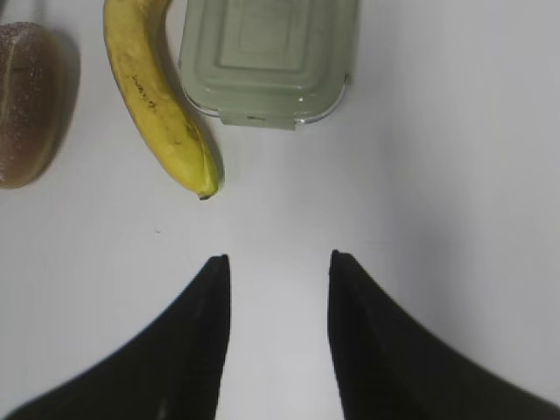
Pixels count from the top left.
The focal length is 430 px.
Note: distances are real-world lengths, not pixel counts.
(1) Can you estimate how far the point at x=185, y=297 is from the point at x=385, y=313?
Solution: 4.2 cm
(2) Find the distance between the point at x=24, y=216 and the camera.
Solution: 31.5 cm
(3) What's the spatial distance between the point at x=357, y=67 and the point at x=528, y=164?
Solution: 13.2 cm
(4) Looking at this photo, what's the depth of the point at x=385, y=313?
Solution: 8.6 cm
(5) depth check: the point at x=185, y=297 beyond the point at x=62, y=71?
Solution: no
(6) Could you tell me how far apart the point at x=24, y=216 and the point at x=109, y=92 really are?
Solution: 11.0 cm
(7) Report the depth value at the point at x=528, y=164.
Solution: 28.6 cm
